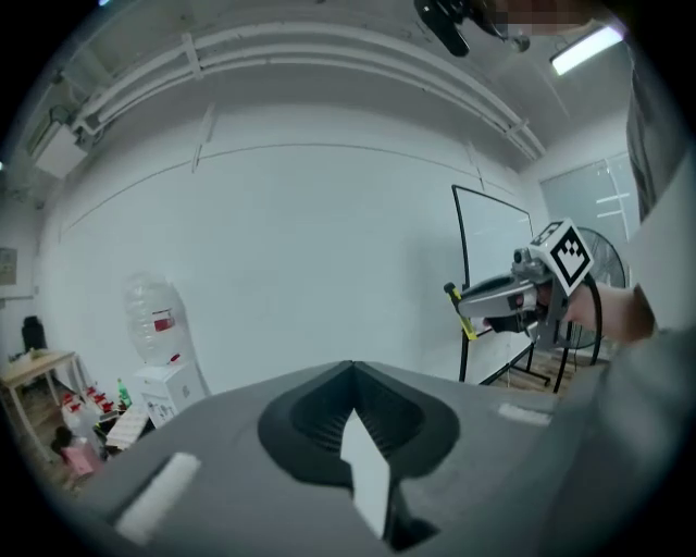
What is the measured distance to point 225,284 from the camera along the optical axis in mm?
771

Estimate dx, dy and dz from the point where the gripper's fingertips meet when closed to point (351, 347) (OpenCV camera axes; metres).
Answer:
(0.005, 0.354, 0.820)

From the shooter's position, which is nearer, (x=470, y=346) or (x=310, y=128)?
(x=310, y=128)

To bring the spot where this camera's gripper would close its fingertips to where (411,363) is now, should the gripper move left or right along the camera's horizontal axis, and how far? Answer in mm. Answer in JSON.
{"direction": "right", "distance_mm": 422}

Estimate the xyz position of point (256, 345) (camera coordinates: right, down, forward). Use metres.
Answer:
(-0.519, 0.369, 0.804)

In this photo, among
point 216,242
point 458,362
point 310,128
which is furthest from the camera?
point 458,362

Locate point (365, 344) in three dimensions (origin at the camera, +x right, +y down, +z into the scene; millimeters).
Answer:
(99, 396, 950)

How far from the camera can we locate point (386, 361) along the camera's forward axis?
0.981m

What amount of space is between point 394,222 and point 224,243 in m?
1.018

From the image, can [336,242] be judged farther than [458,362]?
No

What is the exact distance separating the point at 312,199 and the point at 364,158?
1.592 ft

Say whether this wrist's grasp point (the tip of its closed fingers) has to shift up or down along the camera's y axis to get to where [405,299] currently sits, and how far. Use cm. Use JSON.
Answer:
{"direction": "down", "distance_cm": 7.9}

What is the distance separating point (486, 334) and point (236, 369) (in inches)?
76.77

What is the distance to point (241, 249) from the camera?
793mm

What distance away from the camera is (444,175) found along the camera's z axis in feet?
3.702

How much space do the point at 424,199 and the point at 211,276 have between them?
57.48 inches

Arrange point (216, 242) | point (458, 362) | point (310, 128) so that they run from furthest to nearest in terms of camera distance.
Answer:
point (458, 362), point (310, 128), point (216, 242)

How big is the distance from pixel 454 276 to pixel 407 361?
0.710 metres

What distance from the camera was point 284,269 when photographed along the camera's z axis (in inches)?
33.38

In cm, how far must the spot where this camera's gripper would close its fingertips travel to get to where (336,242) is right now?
85.1

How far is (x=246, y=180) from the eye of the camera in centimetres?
79.1

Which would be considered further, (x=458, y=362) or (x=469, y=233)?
(x=458, y=362)

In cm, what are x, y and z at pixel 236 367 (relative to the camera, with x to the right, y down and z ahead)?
(-65.1, 50.9, 77.0)

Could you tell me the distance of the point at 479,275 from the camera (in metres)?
0.784

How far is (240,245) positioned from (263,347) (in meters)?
0.579

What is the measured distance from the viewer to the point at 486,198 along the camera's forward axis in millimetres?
840

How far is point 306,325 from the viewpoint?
871 mm
